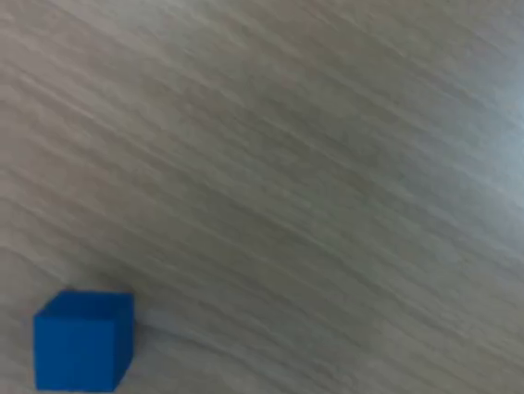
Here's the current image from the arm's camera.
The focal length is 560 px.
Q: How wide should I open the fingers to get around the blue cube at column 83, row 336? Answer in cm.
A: ~3.4 cm
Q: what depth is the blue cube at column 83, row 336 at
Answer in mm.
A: ~180 mm
